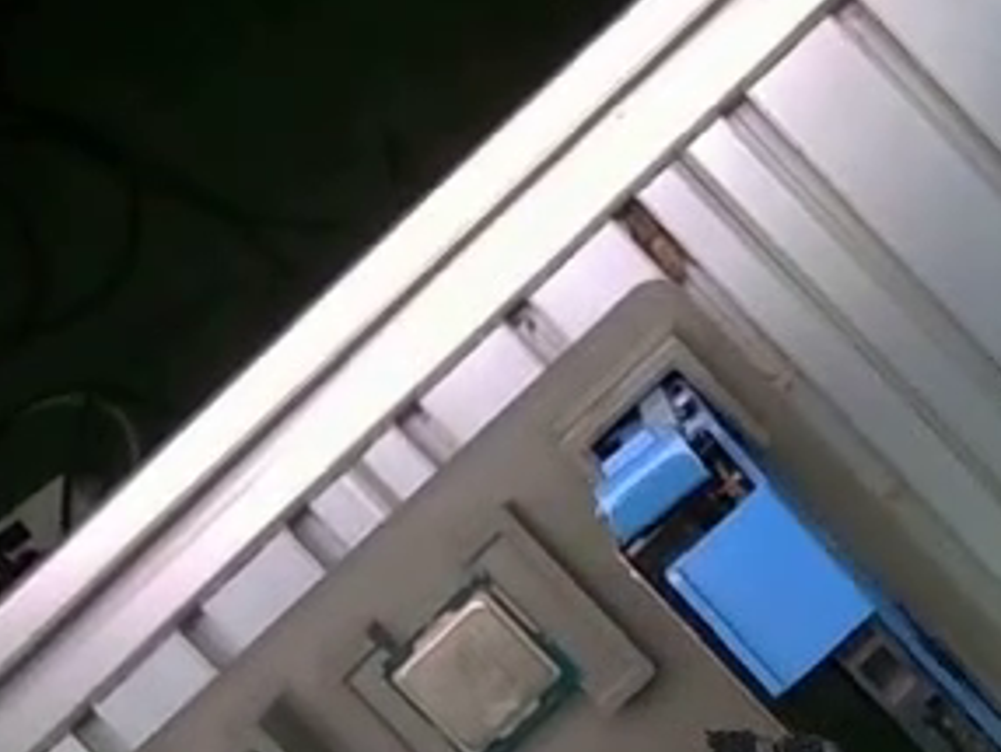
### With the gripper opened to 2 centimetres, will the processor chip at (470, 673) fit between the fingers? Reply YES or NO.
NO.

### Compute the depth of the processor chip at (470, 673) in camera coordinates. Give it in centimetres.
34.8 centimetres.

